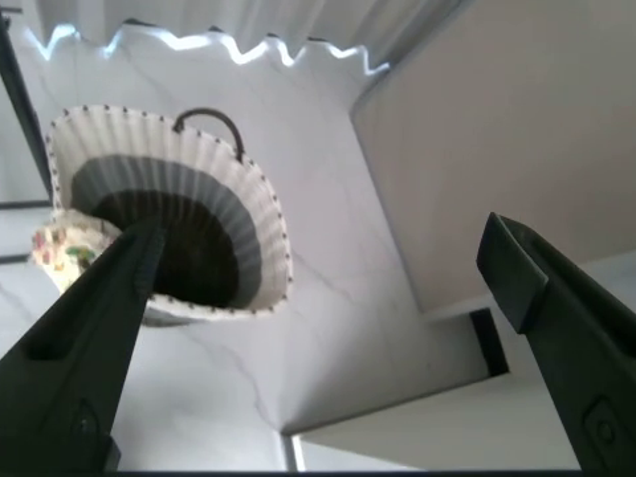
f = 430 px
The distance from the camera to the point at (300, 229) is 1.38 m.
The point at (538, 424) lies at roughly 0.82 m from the camera.
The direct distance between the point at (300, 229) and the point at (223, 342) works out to 0.43 m.
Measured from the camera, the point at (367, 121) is 1.55 m away.
